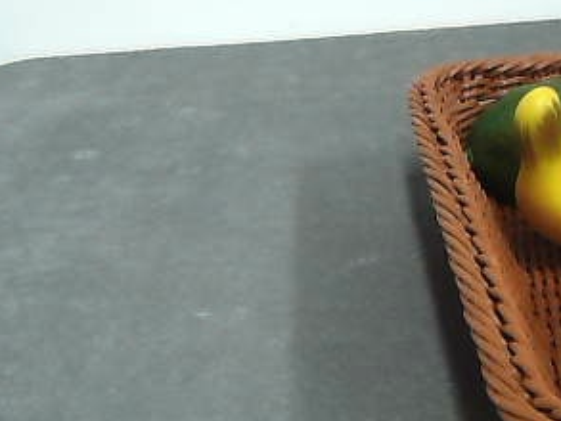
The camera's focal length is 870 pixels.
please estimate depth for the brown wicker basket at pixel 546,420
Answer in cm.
21.0 centimeters.
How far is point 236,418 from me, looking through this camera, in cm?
31.4 centimeters.
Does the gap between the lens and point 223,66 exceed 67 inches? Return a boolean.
False
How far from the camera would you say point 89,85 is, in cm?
67.9 centimeters.
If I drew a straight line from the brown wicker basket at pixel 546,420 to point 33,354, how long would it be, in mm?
225 millimeters.
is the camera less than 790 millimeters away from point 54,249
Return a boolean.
True
